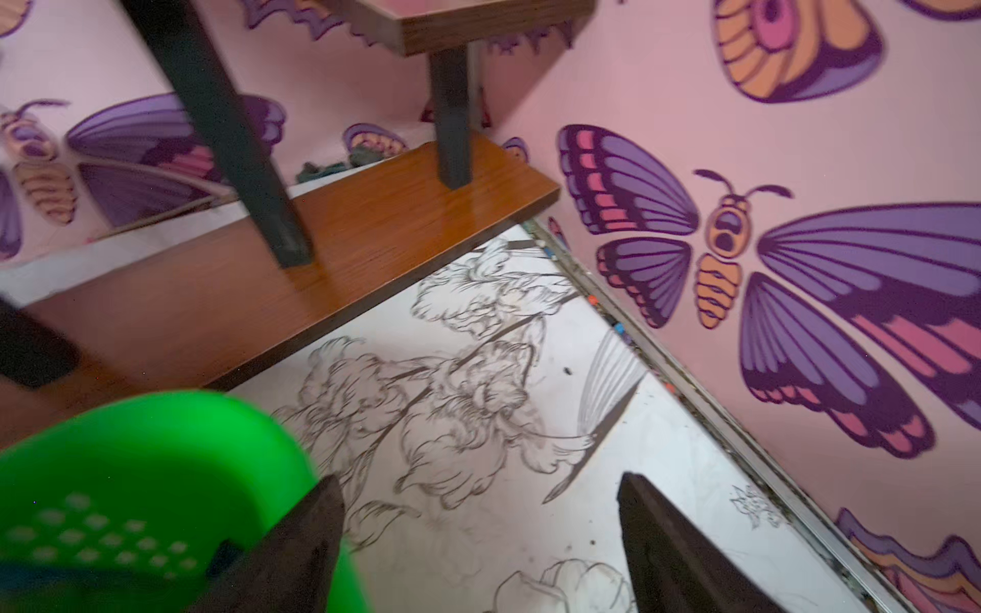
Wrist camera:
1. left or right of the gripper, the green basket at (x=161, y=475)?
left
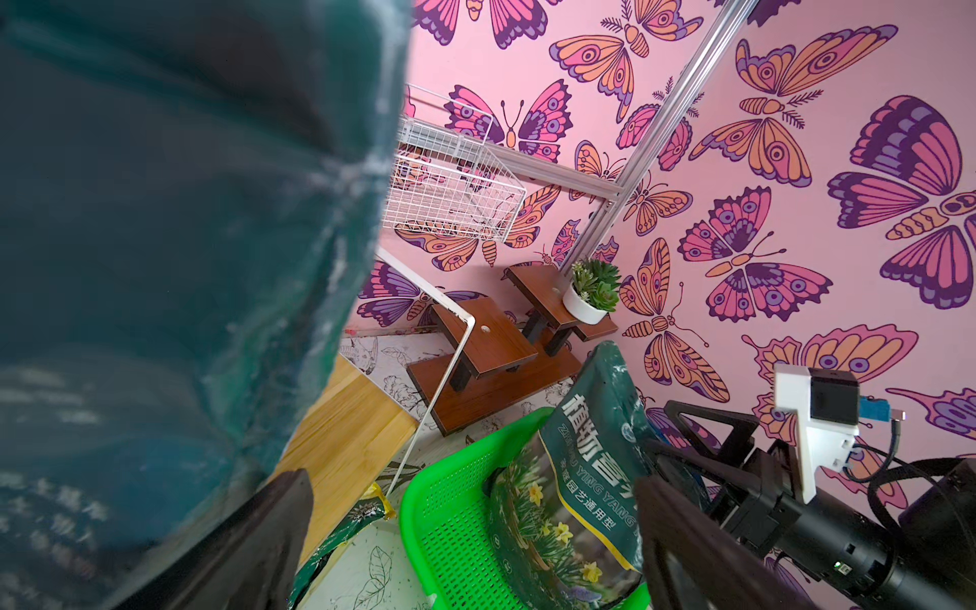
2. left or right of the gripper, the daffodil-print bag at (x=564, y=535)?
right
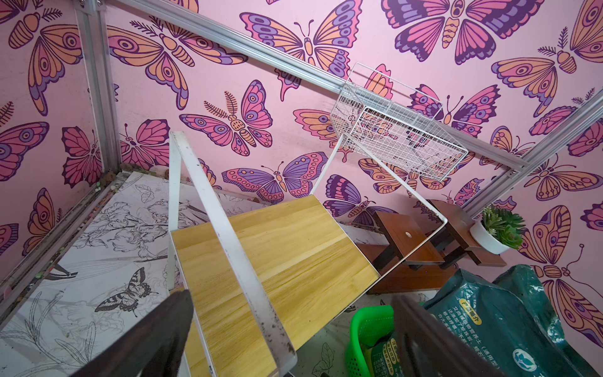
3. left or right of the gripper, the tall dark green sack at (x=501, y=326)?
right
